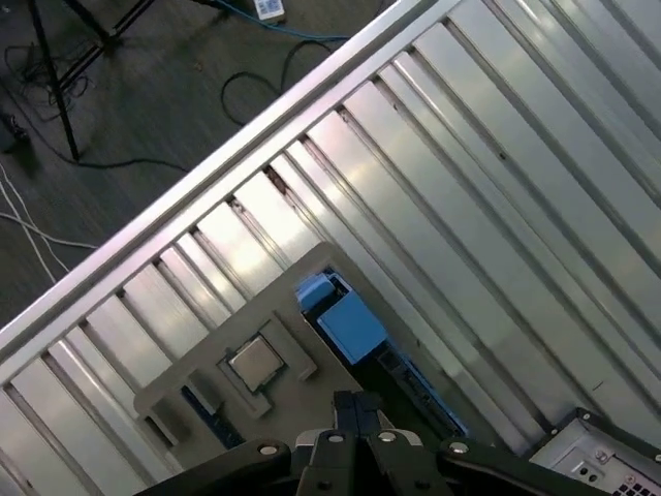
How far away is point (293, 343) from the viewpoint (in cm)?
32.0

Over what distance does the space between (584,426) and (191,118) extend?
1.17m

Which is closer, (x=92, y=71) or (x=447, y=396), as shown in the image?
(x=447, y=396)

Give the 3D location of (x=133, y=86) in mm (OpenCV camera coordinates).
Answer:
(-565, -483, 1181)

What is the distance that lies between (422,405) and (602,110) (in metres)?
0.32

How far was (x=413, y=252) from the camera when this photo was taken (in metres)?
0.34

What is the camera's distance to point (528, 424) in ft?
1.11

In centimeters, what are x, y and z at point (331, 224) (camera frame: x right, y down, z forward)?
(0.3, -2.3, 34.4)

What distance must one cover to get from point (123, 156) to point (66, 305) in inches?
38.17

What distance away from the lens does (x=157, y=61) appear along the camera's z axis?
1.18m

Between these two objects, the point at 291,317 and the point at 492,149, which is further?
the point at 492,149

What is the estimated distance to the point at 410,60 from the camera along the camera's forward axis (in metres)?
0.35

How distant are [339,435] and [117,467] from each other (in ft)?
1.01

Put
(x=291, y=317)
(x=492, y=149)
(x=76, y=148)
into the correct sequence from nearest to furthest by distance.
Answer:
(x=291, y=317) < (x=492, y=149) < (x=76, y=148)

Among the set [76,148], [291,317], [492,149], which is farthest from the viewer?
[76,148]

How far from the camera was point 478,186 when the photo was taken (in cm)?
34.7

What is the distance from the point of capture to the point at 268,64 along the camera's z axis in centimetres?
119.4

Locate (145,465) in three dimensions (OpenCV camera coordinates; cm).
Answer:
(-15.1, 17.5, 33.4)

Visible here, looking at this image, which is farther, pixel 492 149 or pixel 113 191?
pixel 113 191

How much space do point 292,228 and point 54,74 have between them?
1038 millimetres

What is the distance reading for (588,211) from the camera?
347mm

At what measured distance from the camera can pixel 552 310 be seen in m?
0.34

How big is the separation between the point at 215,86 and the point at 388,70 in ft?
3.21
